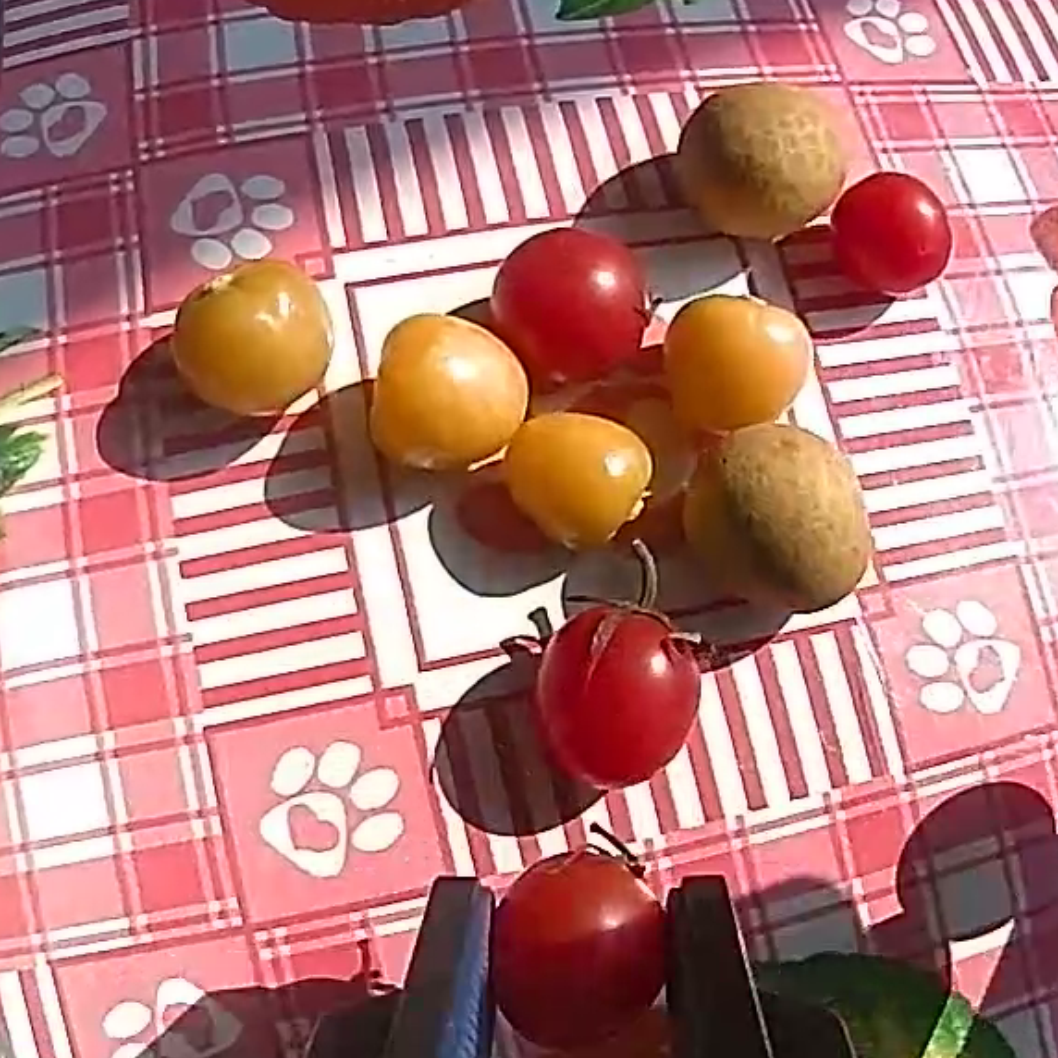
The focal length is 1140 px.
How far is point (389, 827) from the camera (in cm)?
15.5
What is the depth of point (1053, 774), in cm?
17.2
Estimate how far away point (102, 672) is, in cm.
15.3
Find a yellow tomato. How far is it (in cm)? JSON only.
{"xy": [454, 393], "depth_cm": 15.0}
